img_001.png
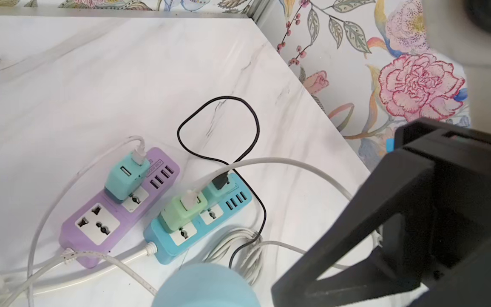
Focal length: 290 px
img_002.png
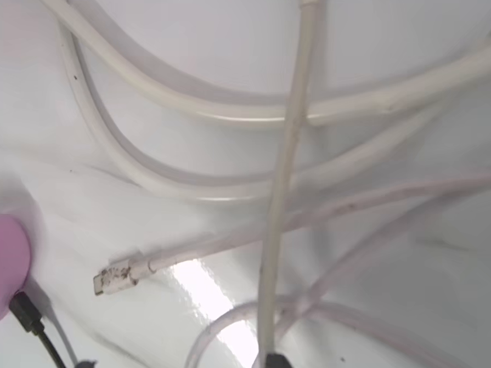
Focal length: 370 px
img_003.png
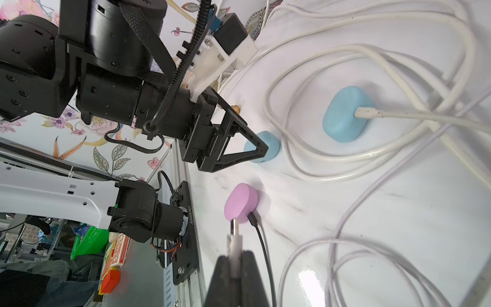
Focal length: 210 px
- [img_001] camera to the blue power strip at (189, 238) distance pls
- 12.8 inches
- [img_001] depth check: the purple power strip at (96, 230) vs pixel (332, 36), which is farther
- pixel (332, 36)
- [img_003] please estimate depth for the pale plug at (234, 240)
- 3.6 inches
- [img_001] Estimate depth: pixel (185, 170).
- 16.3 inches
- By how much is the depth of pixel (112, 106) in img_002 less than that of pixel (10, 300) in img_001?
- 2.6 inches
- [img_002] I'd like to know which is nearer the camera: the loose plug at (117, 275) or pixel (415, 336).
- pixel (415, 336)
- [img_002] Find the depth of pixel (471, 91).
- 4.5 inches
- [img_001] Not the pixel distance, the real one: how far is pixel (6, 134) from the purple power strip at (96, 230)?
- 6.2 inches
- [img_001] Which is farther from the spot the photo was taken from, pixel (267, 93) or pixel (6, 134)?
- pixel (267, 93)
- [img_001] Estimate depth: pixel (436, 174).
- 4.8 inches
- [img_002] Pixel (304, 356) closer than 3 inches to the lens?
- no
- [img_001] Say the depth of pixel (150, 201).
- 12.8 inches
